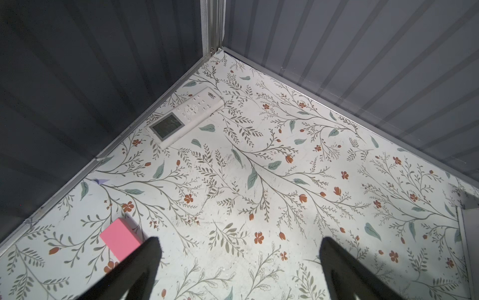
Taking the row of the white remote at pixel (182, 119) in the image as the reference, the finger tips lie below it.
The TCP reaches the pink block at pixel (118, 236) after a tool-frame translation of 16.4 cm to the left, 11.4 cm down and 9.1 cm forward.
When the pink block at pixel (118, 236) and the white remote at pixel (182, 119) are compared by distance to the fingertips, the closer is the pink block.
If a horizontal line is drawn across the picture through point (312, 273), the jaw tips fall above it.
